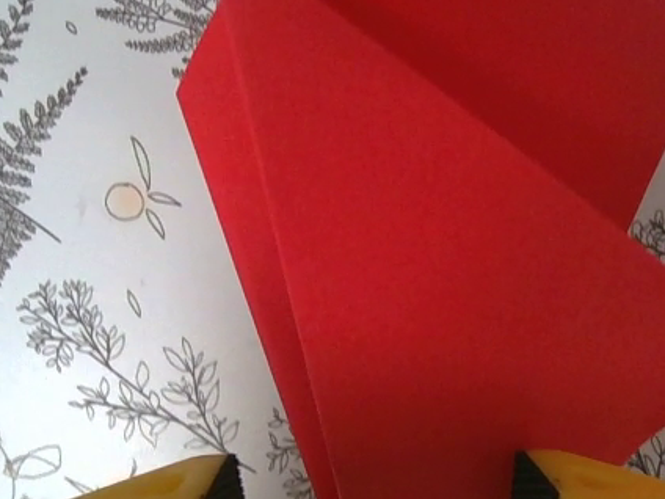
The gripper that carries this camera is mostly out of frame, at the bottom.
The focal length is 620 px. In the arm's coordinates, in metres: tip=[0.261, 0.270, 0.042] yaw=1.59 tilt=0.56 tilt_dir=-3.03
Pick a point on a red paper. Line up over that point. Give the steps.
Red paper: at (463, 264)
Going straight down, the gripper lands at: (382, 465)
Offset right in the picture: about 0.014 m
Offset up in the picture: about 0.034 m
Picture right, in the arm's axes = (cos(yaw), sin(yaw)) = (cos(1.59), sin(1.59)) = (-0.019, 1.000)
Picture up, in the arm's axes = (-sin(yaw), cos(yaw)) = (-1.000, -0.019)
Move = offset right * picture right + offset up * picture up = 0.014 * (-0.019, 1.000) + 0.034 * (-1.000, -0.019) = (-0.034, 0.013) m
New position = tip + move = (0.261, 0.270) + (-0.034, 0.013) = (0.227, 0.283) m
Distance to move = sqrt((-0.034)^2 + 0.013^2) = 0.036 m
Lined up to begin with (within 0.02 m)? 0.036 >= 0.02, so no
